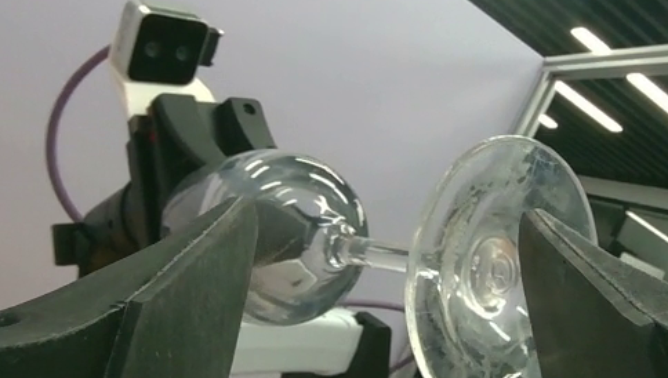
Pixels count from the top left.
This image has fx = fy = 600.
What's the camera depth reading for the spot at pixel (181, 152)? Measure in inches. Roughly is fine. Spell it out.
twelve inches
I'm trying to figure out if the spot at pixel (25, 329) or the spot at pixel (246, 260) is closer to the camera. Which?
the spot at pixel (25, 329)
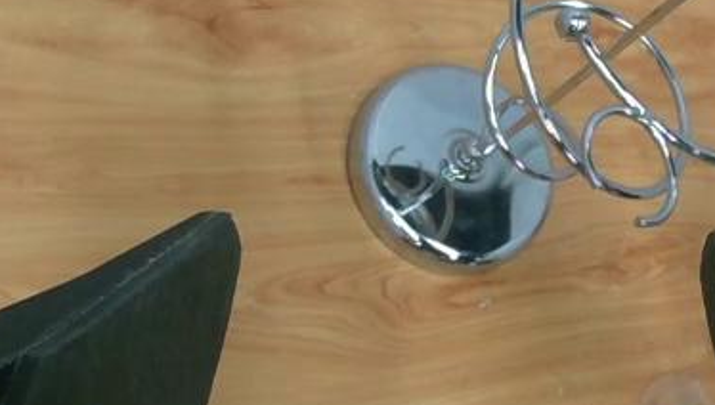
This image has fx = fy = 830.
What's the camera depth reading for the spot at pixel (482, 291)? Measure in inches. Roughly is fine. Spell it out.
twenty-one inches
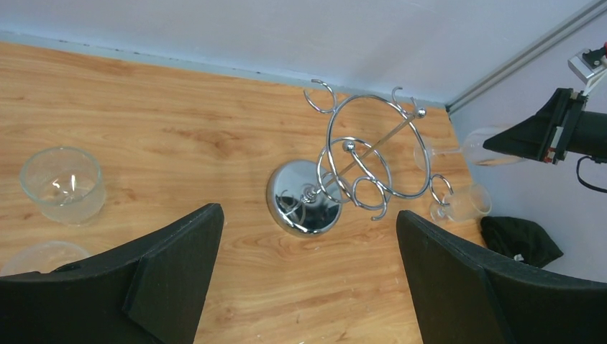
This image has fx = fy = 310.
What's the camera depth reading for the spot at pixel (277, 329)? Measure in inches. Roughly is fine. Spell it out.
eighteen inches
